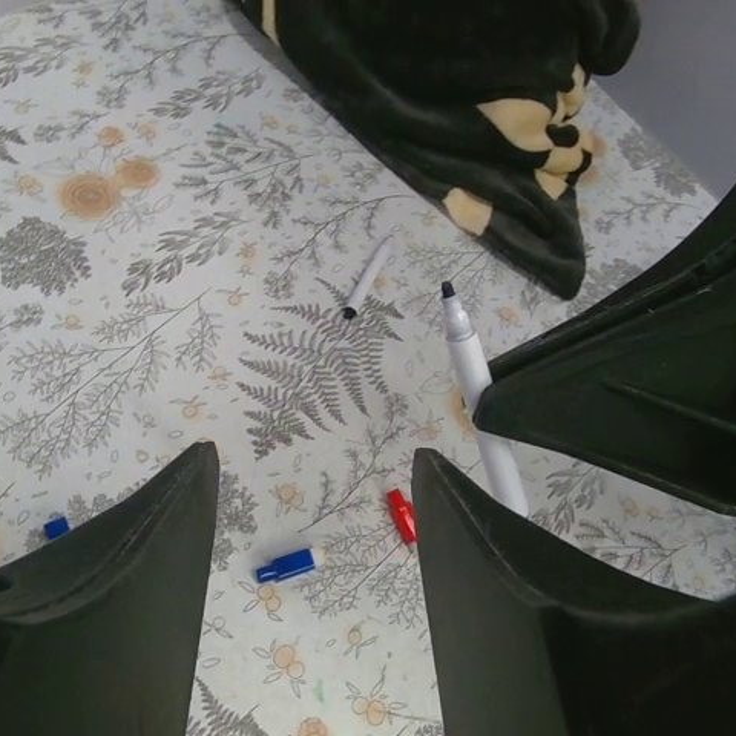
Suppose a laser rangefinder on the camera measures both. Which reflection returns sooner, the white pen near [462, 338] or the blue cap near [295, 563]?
the white pen
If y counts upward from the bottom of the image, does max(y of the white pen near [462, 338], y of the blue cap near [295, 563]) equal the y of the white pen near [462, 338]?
yes
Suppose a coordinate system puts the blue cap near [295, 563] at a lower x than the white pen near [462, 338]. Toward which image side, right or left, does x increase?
right
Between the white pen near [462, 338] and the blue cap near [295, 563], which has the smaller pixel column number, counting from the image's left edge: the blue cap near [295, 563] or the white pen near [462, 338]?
the blue cap
